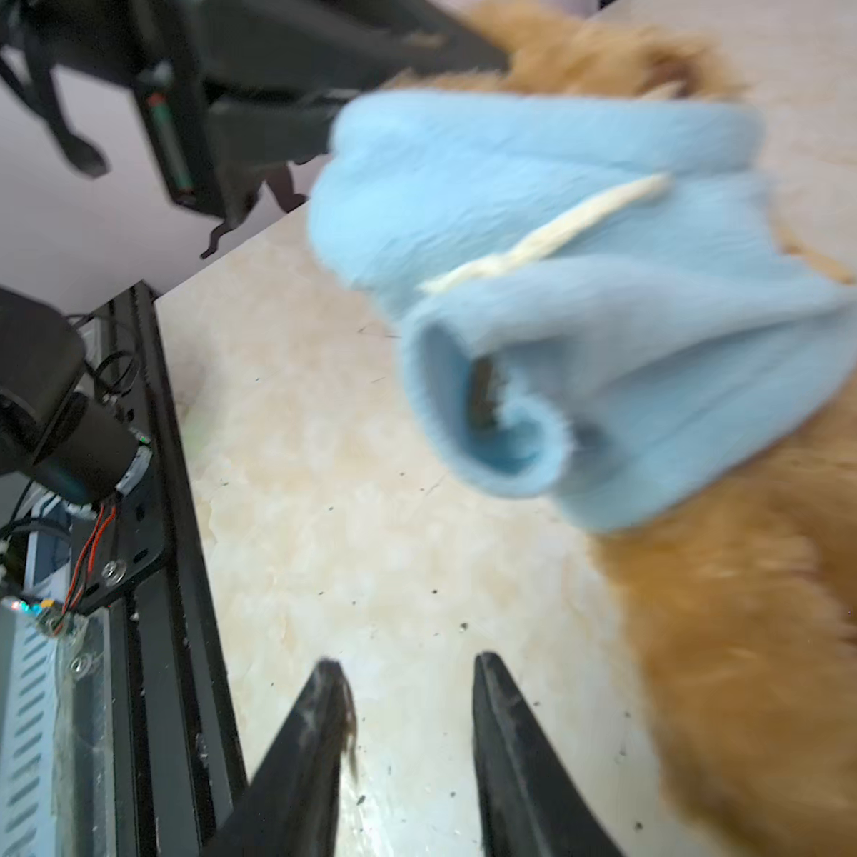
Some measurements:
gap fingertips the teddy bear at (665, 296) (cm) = 8.6
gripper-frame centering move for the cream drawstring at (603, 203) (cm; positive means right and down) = [4.1, -7.8]
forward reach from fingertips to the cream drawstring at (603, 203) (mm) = 39
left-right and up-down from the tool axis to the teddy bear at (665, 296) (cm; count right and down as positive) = [5.1, -6.4]
